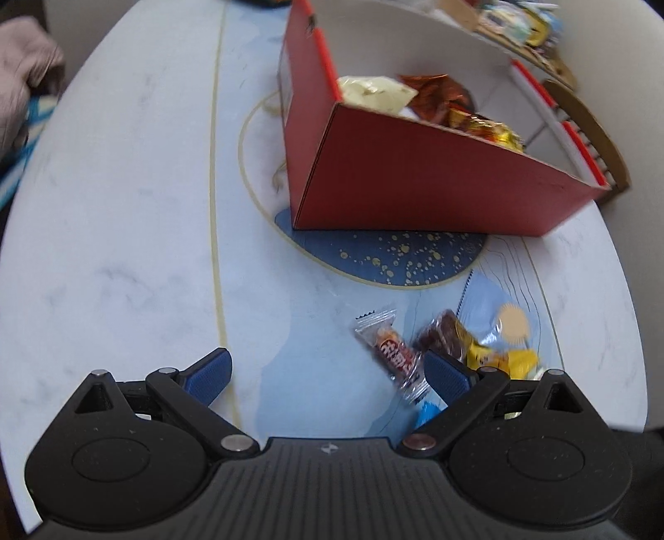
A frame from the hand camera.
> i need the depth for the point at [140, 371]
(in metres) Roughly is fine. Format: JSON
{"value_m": 0.15}
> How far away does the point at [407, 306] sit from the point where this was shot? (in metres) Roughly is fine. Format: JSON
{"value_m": 0.21}
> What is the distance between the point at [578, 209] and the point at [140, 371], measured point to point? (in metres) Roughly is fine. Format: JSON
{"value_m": 0.37}
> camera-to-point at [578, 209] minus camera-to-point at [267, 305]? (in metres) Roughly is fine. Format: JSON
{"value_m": 0.04}
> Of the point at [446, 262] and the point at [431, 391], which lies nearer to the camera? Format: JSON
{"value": "point at [431, 391]"}
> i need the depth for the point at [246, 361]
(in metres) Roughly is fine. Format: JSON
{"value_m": 0.17}
